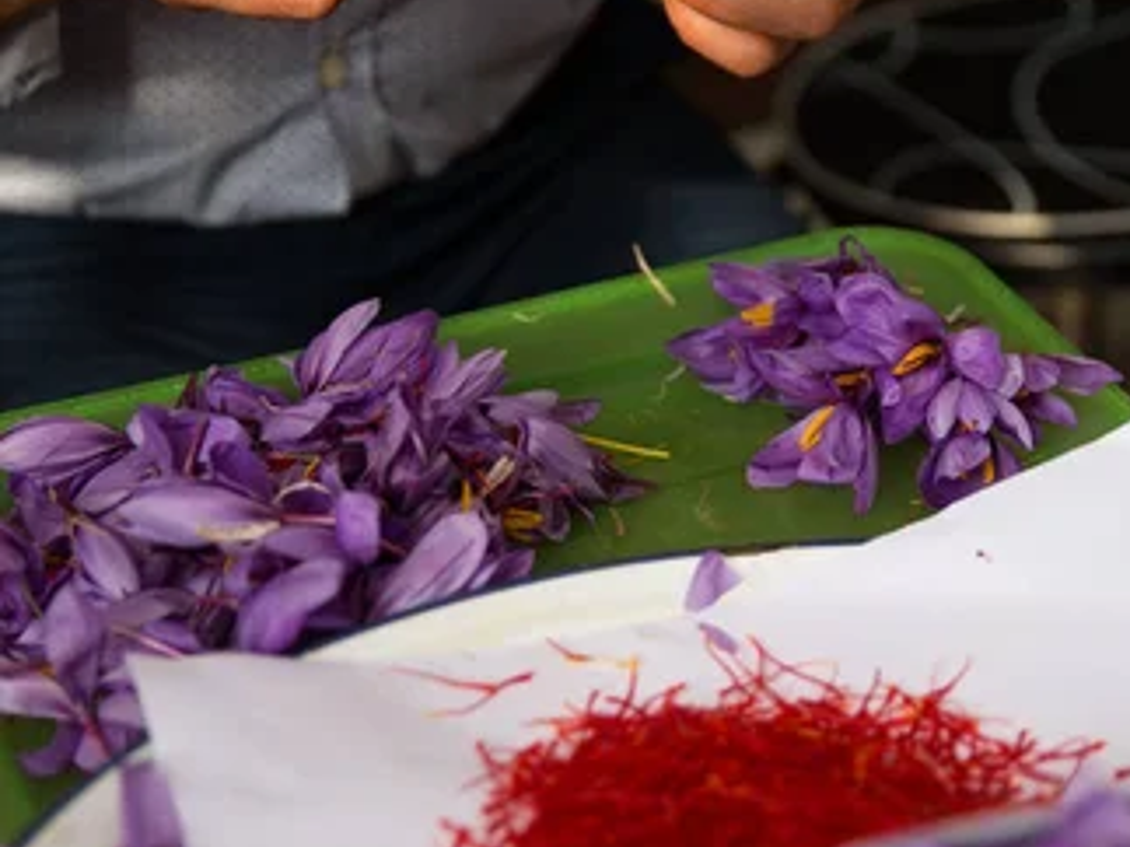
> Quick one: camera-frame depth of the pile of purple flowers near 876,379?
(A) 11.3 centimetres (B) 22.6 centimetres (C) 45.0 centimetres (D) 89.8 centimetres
(D)
